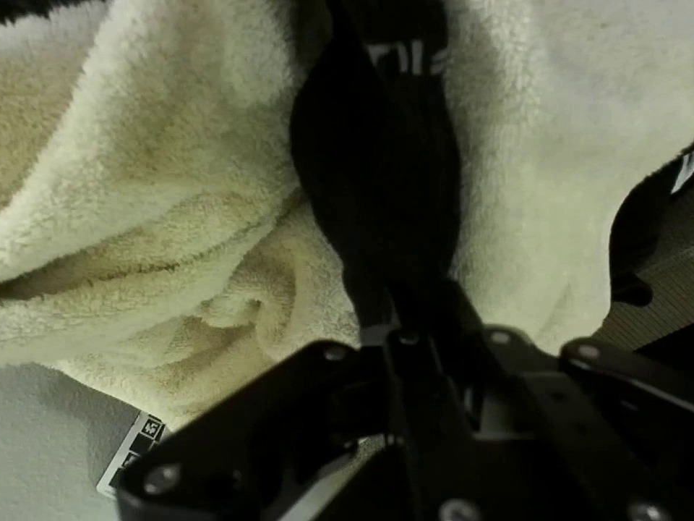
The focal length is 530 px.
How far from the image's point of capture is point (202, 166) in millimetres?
182

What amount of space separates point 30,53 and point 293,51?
0.080 metres

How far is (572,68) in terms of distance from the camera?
0.556 ft

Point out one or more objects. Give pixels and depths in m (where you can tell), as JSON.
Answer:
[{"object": "cream towel", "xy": [188, 166], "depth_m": 0.178}, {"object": "black sock", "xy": [380, 173]}]

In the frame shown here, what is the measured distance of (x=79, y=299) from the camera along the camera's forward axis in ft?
0.655

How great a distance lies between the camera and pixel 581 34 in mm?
169

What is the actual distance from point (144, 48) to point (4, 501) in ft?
1.776

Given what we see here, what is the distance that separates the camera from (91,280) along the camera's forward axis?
20.8 cm

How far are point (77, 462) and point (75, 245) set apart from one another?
1.572ft

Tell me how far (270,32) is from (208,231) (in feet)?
0.263

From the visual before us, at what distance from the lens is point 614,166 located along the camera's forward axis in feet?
0.675

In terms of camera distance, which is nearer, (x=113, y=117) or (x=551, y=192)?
(x=113, y=117)

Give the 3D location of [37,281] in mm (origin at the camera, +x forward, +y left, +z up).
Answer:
(199, 118, -8)

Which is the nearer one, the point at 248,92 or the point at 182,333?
the point at 248,92

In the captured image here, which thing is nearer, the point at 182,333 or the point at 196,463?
the point at 196,463

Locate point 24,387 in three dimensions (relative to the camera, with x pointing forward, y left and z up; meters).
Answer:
(0.567, 0.352, -0.139)

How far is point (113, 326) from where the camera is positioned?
21.1 centimetres

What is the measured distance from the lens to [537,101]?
0.159 meters
